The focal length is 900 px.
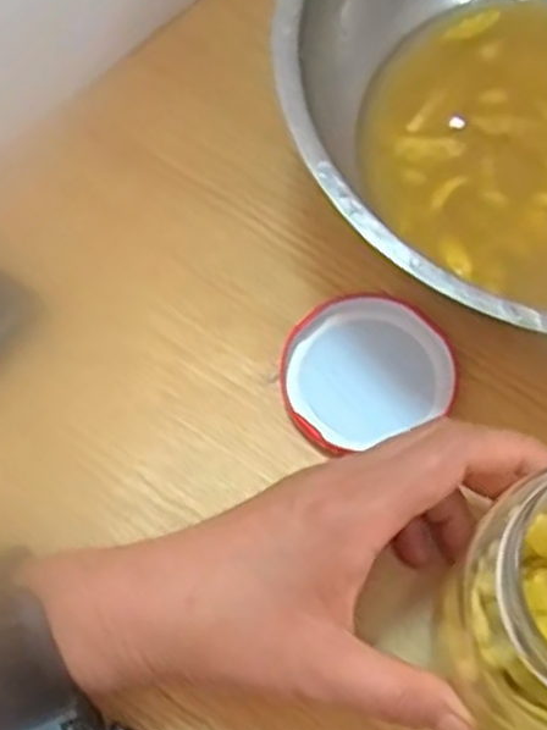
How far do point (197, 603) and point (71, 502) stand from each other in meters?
0.103

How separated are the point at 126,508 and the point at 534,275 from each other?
194 millimetres

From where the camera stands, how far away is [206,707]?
31.5 cm

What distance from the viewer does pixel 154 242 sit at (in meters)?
0.406

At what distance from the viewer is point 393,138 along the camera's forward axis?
1.332 ft

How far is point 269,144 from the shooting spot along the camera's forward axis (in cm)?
42.8

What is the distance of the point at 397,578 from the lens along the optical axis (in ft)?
1.095

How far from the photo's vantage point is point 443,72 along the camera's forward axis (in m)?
0.424

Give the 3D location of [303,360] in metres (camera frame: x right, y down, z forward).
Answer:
(0.013, -0.001, 0.380)

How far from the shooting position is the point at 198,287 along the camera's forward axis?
15.67 inches

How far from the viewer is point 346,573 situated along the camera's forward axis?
276 mm

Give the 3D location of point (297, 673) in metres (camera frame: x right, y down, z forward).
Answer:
(0.007, 0.097, 0.274)

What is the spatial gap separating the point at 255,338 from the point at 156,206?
7.6 centimetres

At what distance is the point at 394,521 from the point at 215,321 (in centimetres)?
14.2

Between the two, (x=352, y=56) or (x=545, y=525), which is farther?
(x=352, y=56)

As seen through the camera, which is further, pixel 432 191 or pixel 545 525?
pixel 432 191

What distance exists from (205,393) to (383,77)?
167 mm

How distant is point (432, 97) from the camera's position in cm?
41.8

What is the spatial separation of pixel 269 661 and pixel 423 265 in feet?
0.477

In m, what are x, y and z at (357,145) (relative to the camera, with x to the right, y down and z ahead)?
(0.037, -0.093, 0.401)
